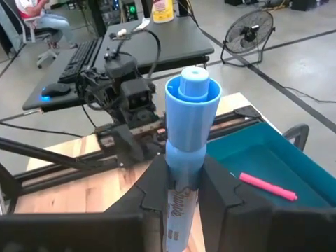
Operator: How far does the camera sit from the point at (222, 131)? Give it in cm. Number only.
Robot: 68.6
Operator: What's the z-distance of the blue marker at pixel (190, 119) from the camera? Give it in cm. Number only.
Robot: 7.8
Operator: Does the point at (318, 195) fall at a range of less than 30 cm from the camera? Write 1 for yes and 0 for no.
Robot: 0
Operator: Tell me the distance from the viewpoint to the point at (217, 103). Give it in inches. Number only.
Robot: 3.0
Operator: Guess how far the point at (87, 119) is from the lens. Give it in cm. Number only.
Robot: 233.4
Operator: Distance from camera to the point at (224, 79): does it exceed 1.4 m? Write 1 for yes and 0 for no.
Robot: 1
